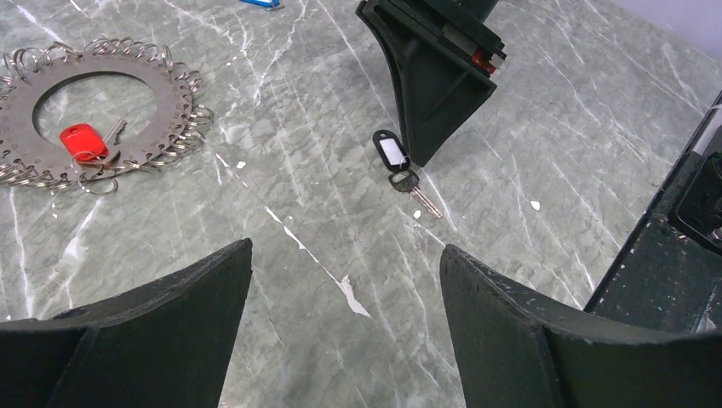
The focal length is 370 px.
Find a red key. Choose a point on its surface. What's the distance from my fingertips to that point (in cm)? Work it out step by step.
Where the fingertips would meet: at (345, 249), depth ≈ 14.9 cm
Red key: at (81, 139), depth ≈ 26.8 cm
Ahead = object depth - fingertip depth = 26.8 - 14.9 = 11.9 cm
Right of the fingertips ≈ -19.9 cm
Down from the fingertips ≈ -6.6 cm
Total distance = √(ahead² + right² + down²) = √(11.9² + (-19.9)² + (-6.6)²) = 24.1 cm
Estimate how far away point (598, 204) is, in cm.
32.1
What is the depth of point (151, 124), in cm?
28.9
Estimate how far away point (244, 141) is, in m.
0.300
